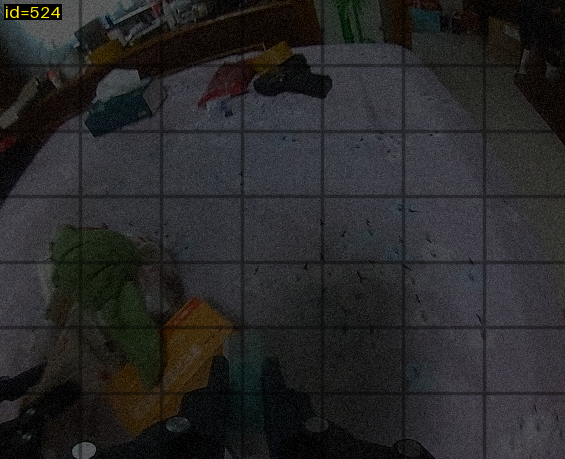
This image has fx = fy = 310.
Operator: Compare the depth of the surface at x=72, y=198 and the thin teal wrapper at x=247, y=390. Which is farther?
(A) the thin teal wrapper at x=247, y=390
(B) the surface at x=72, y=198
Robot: B
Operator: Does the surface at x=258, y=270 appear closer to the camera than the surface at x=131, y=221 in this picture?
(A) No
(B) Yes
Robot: B
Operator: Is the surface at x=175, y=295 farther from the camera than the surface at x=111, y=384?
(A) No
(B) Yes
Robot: B
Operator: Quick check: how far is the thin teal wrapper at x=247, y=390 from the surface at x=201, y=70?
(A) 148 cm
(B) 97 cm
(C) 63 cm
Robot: C
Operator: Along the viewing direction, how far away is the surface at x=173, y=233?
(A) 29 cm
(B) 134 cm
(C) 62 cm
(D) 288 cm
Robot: A
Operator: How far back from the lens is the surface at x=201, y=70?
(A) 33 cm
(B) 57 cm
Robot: B
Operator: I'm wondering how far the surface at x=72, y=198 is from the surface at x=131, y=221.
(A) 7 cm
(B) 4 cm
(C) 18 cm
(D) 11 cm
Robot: C
